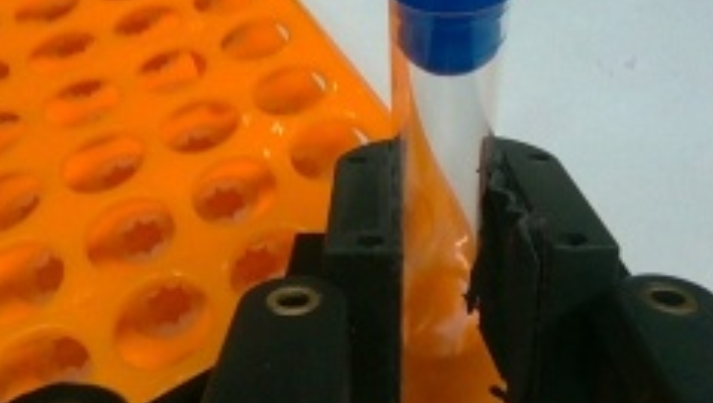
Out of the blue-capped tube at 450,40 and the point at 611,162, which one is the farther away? the point at 611,162
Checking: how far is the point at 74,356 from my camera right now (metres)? approximately 0.122 metres
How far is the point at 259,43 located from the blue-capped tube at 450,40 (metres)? approximately 0.117 metres
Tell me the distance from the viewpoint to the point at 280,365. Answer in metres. approximately 0.063 metres
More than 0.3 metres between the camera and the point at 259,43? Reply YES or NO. NO
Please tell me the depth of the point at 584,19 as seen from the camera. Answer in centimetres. approximately 24.4 centimetres
